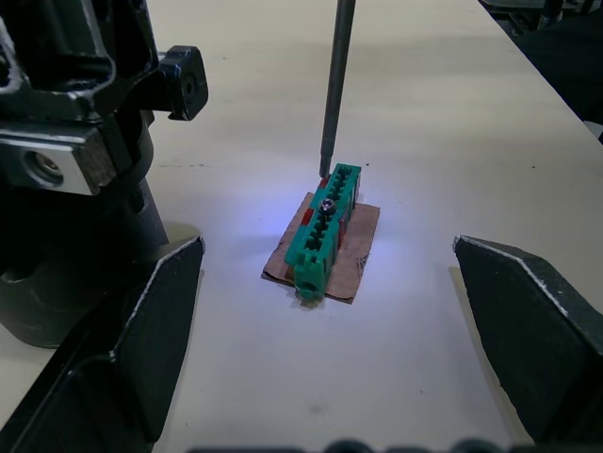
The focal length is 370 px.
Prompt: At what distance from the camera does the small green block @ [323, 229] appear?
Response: 107 millimeters.

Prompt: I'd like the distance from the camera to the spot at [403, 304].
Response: 104 millimeters.

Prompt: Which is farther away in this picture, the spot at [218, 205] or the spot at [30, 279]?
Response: The spot at [218, 205].

